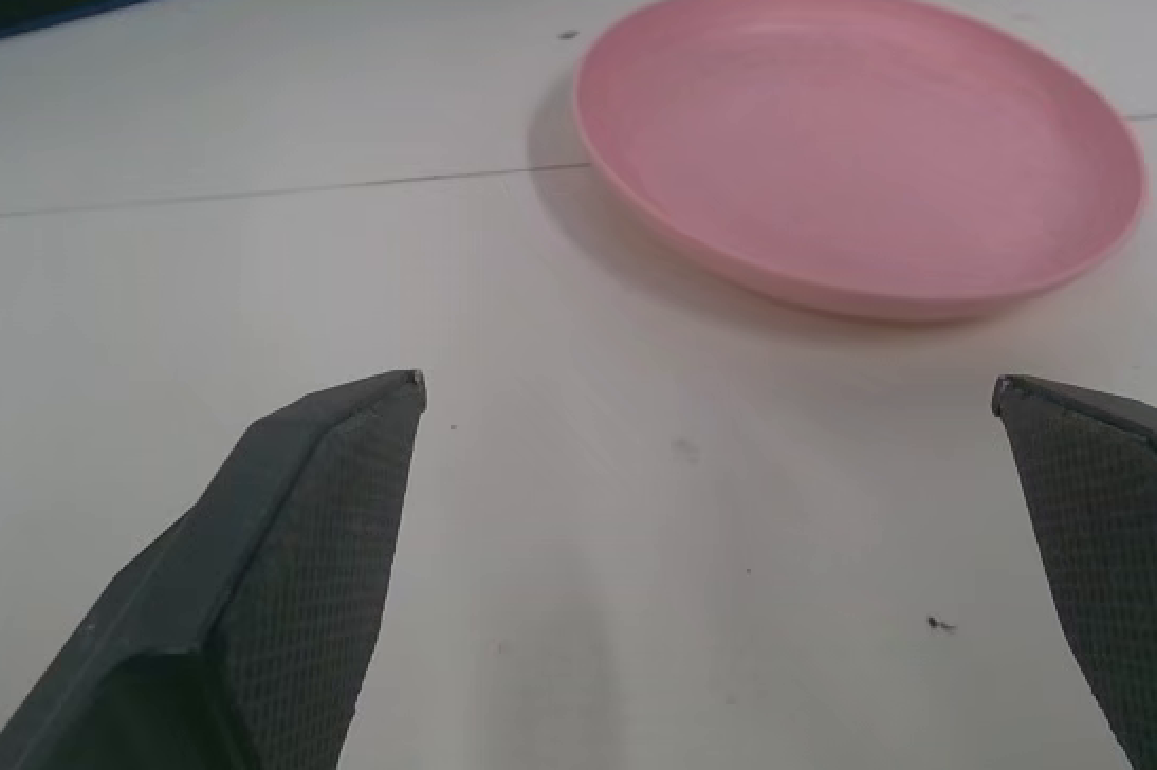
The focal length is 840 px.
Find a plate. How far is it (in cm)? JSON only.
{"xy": [855, 151], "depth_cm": 30.4}
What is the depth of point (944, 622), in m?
0.173
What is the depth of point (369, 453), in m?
0.085
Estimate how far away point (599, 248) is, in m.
0.265
